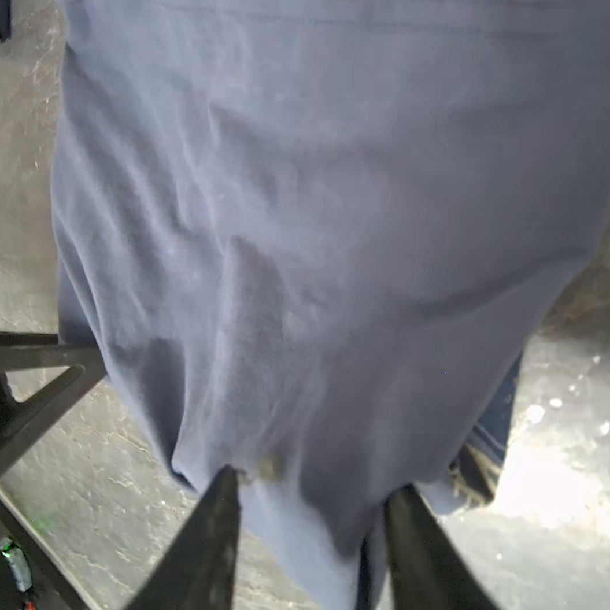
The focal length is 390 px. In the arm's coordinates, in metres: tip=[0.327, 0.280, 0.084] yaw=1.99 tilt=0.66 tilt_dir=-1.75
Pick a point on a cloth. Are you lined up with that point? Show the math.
Cloth: at (357, 100)
Where the gripper would land, going straight down: (411, 378)
Gap right in the image ≈ -0.014 m
Gap up in the image ≈ 0.096 m
Image right, in the arm's axes = (cos(yaw), sin(yaw)) = (cos(1.99), sin(1.99)) = (-0.407, 0.913)
Image up, in the arm's axes = (-sin(yaw), cos(yaw)) = (-0.913, -0.407)
Move = gap right * image right + gap up * image up = -0.014 * (-0.407, 0.913) + 0.096 * (-0.913, -0.407) = (-0.082, -0.052) m
Target = tip + move = (0.327, 0.280) + (-0.082, -0.052) = (0.245, 0.228) m
Distance to move = sqrt((-0.082)^2 + (-0.052)^2) = 0.097 m
Lined up (within 0.02 m)? 0.097 >= 0.02, so no
